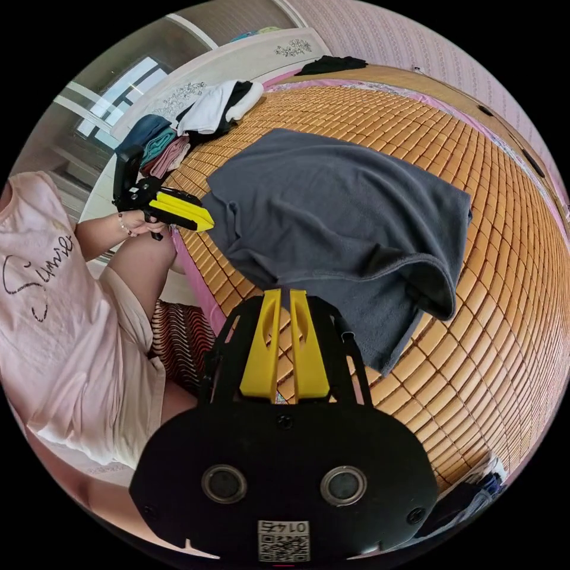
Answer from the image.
how far is it the spot at (322, 349) to the spot at (304, 372)
Report lengths in m.
0.015m.

distance from camera to the spot at (322, 349)? Report lengths in m.
0.074m.

does the camera sit more than 0.91m from the spot at (173, 318)
No.

distance camera the spot at (304, 372)
Report lengths in m.
0.065m.

